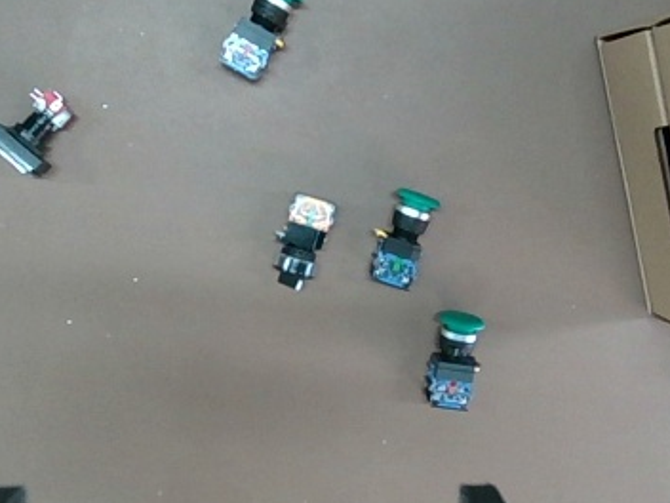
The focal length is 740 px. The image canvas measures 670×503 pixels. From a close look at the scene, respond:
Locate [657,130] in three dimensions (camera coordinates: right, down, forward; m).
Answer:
(0.238, -0.090, 0.556)

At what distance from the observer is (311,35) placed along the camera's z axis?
593mm

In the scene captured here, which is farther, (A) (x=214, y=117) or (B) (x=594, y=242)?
(B) (x=594, y=242)

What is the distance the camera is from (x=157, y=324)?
615 millimetres

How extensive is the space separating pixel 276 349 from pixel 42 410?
0.680 ft

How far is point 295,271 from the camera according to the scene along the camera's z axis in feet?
1.96

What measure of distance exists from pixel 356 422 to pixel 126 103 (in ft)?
1.08

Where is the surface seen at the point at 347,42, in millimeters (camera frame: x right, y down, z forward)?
(9, -169, 597)

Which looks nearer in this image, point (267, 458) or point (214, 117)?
point (214, 117)

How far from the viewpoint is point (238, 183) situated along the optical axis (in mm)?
605

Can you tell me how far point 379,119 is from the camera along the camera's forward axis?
23.90 inches

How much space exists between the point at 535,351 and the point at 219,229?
0.29 metres

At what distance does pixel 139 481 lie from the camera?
2.076ft

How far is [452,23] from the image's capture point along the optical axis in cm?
60.1

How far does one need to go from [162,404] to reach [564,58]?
44.3 cm

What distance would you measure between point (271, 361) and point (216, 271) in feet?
0.29

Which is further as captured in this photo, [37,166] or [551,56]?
[551,56]

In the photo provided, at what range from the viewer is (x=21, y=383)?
24.12 inches

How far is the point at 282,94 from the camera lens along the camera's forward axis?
1.961 feet

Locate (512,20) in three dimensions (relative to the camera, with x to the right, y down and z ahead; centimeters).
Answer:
(14.4, -18.9, 60.5)

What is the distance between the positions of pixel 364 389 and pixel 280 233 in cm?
15.3
